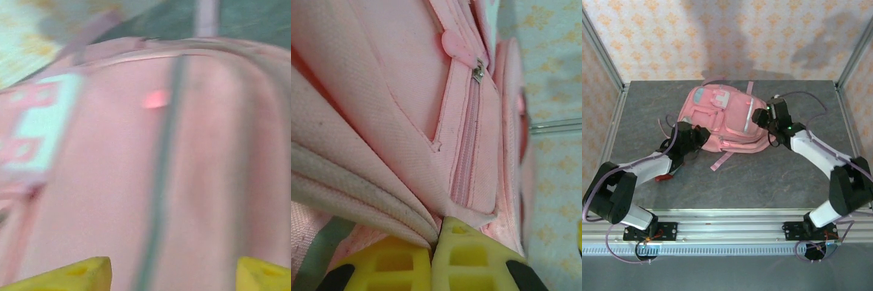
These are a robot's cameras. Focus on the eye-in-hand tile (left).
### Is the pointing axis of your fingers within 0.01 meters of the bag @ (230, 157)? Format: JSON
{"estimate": false}

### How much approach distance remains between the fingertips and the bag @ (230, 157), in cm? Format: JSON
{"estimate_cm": 8.2}

